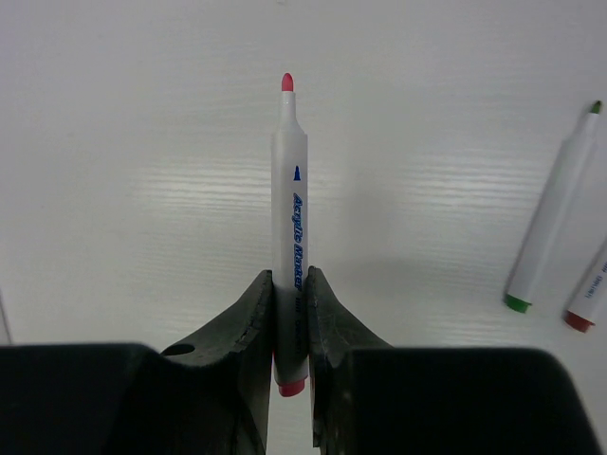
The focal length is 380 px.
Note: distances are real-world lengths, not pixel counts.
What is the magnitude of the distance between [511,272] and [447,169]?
0.212 feet

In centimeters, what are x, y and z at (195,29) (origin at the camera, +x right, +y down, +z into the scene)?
(-6.6, -12.0, 22.3)

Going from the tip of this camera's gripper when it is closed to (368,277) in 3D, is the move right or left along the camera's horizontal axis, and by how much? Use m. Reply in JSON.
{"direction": "right", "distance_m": 0.041}

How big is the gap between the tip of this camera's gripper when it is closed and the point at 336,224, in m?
0.071

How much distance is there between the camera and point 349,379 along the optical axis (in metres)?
0.034

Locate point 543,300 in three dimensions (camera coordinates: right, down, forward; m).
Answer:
(0.125, 0.037, 0.194)

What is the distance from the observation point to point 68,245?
0.246 metres

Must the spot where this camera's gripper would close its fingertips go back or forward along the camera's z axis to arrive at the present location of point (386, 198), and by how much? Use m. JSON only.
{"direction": "forward", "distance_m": 0.058}

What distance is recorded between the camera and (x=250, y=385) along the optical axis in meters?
0.077

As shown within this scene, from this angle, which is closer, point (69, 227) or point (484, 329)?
point (484, 329)

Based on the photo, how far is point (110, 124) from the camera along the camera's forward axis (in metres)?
0.236

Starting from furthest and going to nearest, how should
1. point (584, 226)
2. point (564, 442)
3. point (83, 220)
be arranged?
point (83, 220)
point (584, 226)
point (564, 442)

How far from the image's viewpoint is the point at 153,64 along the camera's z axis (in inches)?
9.01

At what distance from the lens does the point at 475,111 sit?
0.645 feet

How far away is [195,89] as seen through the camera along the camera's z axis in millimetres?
225

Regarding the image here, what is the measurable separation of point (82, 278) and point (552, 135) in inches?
11.45

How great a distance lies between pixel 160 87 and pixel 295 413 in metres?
0.214

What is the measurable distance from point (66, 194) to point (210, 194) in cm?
10.1

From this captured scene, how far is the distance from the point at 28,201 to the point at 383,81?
0.241 m

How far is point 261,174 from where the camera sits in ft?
0.720

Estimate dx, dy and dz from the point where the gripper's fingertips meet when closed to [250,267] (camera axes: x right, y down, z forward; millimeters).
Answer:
(-27, 3, 74)

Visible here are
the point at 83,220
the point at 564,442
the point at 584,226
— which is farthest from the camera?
the point at 83,220

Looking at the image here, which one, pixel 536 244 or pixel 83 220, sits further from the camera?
pixel 83 220

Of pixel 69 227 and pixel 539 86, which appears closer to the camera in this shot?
pixel 539 86

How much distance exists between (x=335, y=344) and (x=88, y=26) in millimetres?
264

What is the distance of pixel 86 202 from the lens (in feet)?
0.792

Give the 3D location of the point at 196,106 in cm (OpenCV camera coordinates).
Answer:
(-6.5, -7.5, 22.5)
